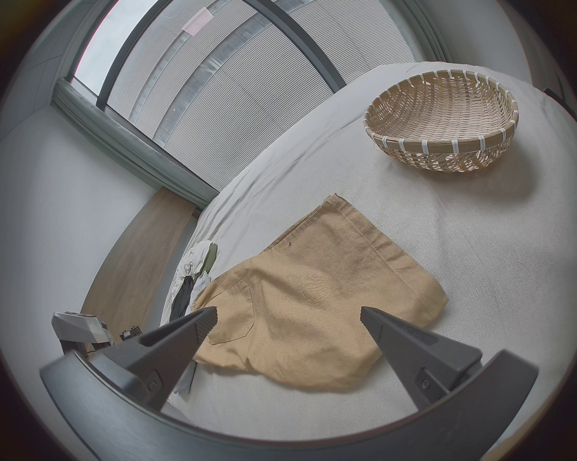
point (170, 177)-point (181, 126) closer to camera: point (181, 126)
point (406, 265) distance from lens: 14.7cm
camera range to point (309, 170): 42.4cm
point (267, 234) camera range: 39.7cm
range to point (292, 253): 28.8cm
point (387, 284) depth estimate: 15.2cm
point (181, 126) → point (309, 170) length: 126.7cm
